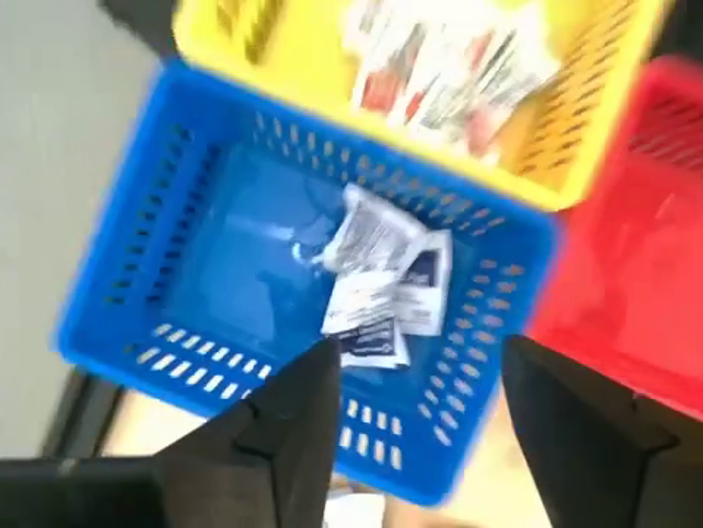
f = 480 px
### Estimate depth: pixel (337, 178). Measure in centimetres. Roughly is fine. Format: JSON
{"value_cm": 21}

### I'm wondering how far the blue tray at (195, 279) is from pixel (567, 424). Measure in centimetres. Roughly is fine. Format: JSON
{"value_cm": 18}

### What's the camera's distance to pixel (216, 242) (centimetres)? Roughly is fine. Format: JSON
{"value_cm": 22}

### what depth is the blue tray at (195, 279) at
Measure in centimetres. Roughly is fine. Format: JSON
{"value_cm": 22}

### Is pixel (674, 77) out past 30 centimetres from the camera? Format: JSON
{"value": false}

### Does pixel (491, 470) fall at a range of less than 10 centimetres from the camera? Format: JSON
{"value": false}

